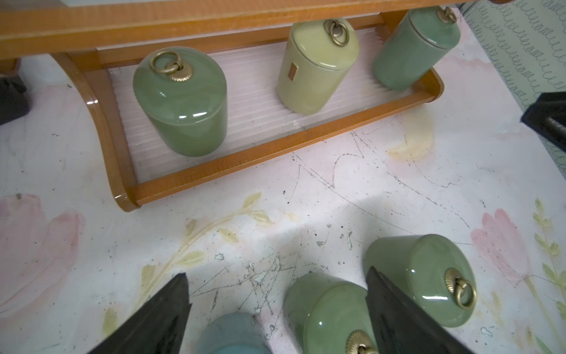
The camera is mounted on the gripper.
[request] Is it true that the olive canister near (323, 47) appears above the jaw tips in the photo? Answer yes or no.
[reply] Yes
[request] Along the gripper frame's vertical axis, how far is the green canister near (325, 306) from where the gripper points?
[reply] Down: 71 millimeters
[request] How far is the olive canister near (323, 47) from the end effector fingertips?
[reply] 205 millimeters
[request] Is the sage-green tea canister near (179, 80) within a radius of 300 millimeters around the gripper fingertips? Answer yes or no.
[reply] Yes
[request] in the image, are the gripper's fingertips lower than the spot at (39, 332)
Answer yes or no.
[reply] No
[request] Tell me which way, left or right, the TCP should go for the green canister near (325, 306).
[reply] Right
